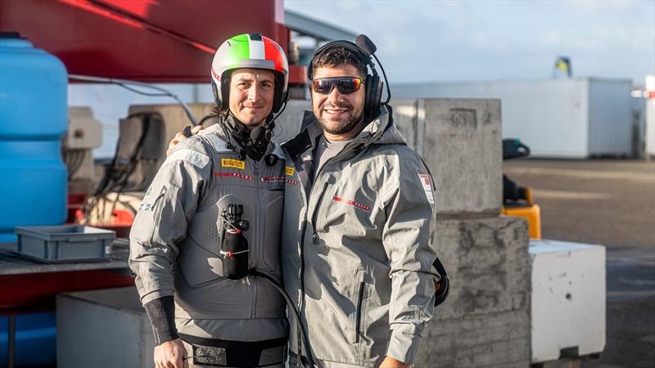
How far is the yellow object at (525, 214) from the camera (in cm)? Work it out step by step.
Edge pixels: (502, 213), (540, 213)
Actual size ≈ 33.3 cm
Size in pixels = 540 − 502 = 38 px
Focal length ≈ 960 px
Distance = focal length × actual size / size in pixels = 960 × 33.3 / 38 = 841.3 cm
